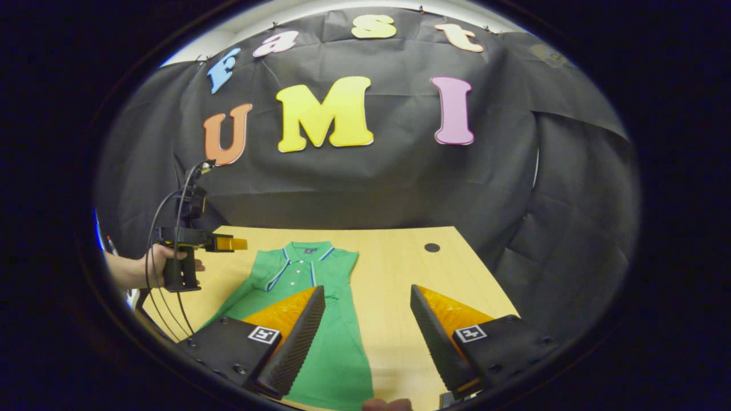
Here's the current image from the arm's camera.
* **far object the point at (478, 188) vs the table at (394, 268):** The point at (478, 188)
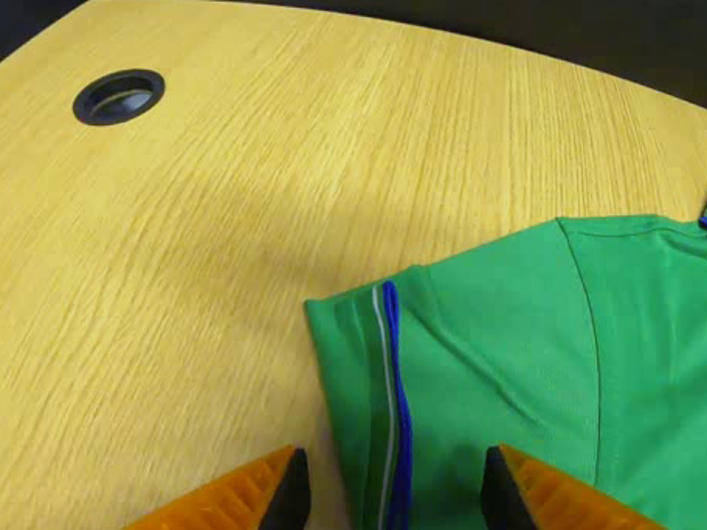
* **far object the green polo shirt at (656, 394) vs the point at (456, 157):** The point at (456, 157)
